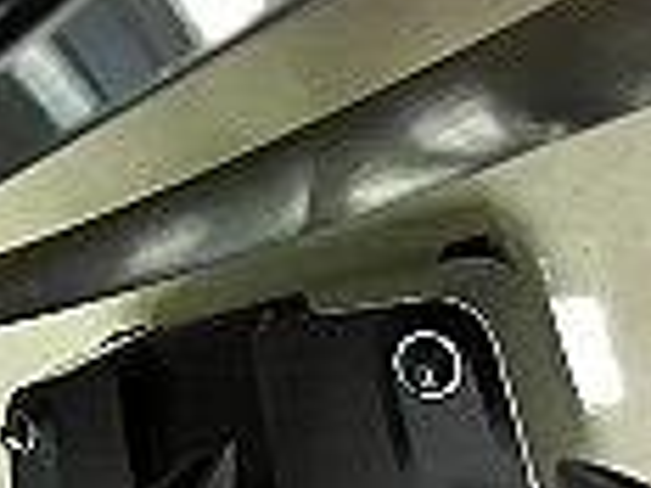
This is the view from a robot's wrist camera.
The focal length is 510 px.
What's the distance to the spot at pixel 361,42 from the camera position? Measure in centimetres.

71.4 cm

Quick one: depth of the spot at pixel 165,204? Measure in centimetres.

21.1 cm

Not the pixel distance, the real one: how far is the spot at pixel 277,367 from the spot at pixel 603,131? Measure in centimetres.

46.0 cm

Please report the distance between the lens and the spot at pixel 603,131. Measure in centimetres.

59.3 cm

distance from camera to the spot at pixel 614,294? Measure in centimetres.

59.9 cm

